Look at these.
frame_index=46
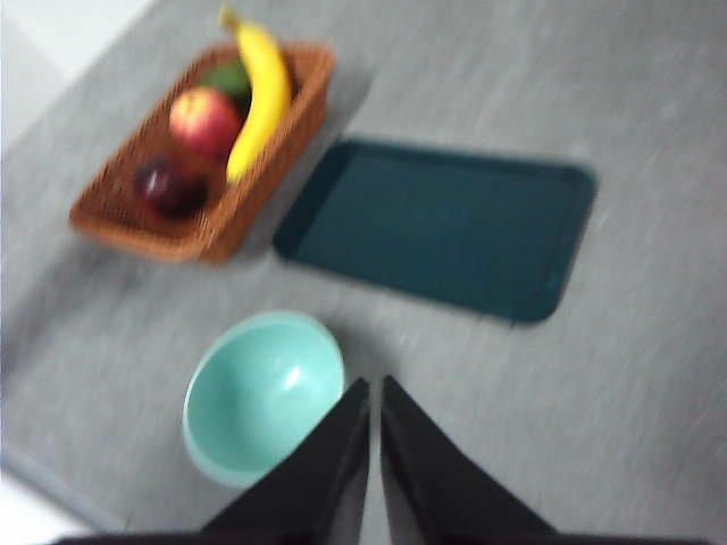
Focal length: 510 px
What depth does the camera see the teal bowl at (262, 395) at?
409 millimeters
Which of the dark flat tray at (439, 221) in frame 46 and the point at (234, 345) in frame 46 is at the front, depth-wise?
The point at (234, 345) in frame 46
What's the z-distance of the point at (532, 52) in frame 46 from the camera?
539 millimeters
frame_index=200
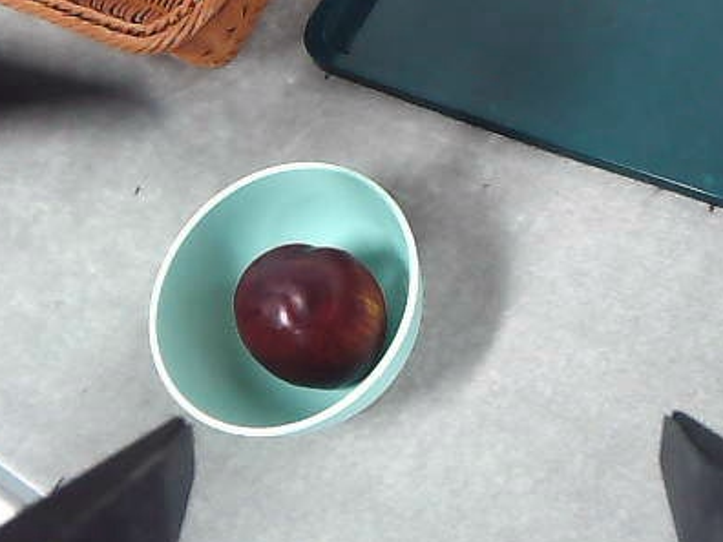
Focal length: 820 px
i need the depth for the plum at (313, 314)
330 millimeters
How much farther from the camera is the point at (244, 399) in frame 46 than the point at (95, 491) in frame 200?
305 millimeters
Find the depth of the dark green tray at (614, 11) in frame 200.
399 millimeters
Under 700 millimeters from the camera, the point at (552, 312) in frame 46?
Yep
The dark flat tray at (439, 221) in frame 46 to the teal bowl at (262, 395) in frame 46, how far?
210 millimeters
